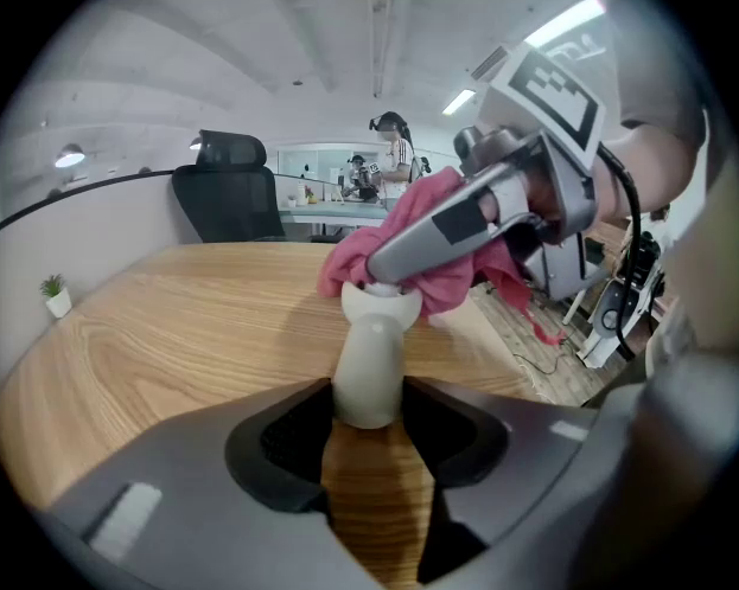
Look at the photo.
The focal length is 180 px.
Q1. Not the pixel distance, the real one: how far is the spot at pixel column 307, row 134 from the spot at pixel column 216, row 242?
A1. About 4906 millimetres apart.

Q2. What distance separates the spot at pixel column 216, row 242 from the camera?
A2. Looks like 524 millimetres.

Q3. Tell me the distance from the camera to the spot at pixel column 307, row 134.
A3. Somewhere near 3453 millimetres.

Q4. Say the depth of the spot at pixel column 394, row 339.
A4. Around 116 millimetres.

